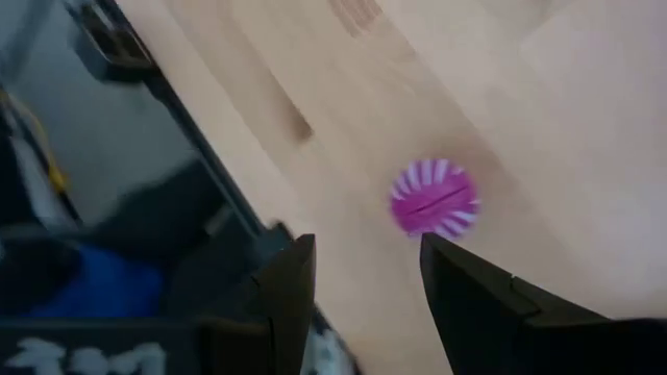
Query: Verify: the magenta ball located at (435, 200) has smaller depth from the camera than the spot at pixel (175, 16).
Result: yes
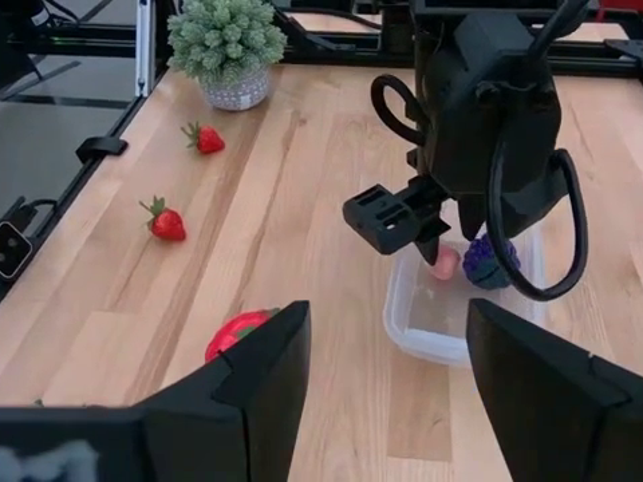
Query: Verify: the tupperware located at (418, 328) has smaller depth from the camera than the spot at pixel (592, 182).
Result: yes
